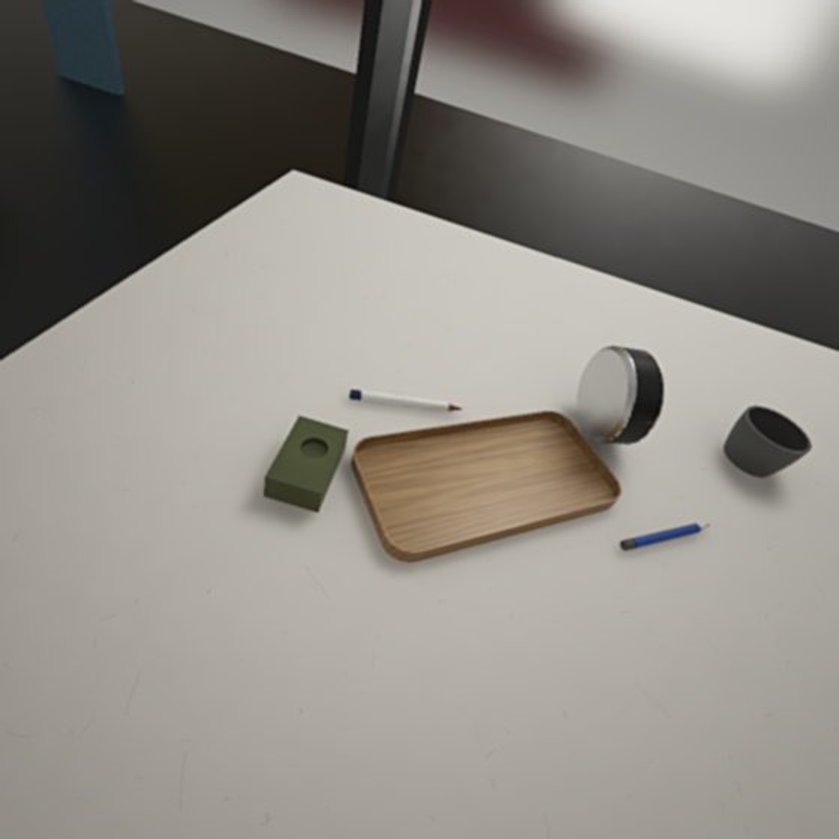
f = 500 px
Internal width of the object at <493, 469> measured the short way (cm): 9.9
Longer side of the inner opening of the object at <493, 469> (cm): 20.3
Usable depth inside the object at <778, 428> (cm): 3.9
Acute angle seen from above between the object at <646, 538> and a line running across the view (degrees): 20
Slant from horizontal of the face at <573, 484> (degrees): 0
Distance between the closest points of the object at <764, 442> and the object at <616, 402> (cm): 11.1
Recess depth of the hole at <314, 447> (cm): 0.5
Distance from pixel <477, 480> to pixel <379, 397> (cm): 10.7
